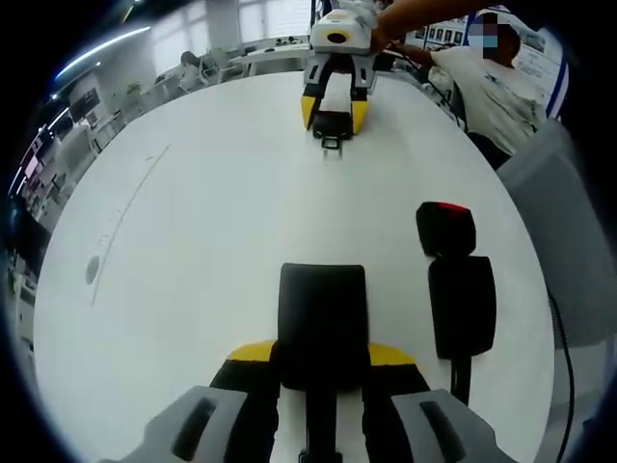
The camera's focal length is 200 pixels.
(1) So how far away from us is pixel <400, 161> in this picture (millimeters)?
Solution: ~220 millimeters
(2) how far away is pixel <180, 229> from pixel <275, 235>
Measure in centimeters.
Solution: ~10.3 centimeters
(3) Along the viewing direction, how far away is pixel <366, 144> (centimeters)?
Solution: ~23.6 centimeters
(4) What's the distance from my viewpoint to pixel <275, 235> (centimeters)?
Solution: ~16.6 centimeters
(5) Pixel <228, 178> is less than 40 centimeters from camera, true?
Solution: yes
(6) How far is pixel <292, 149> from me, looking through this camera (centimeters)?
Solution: ~22.8 centimeters
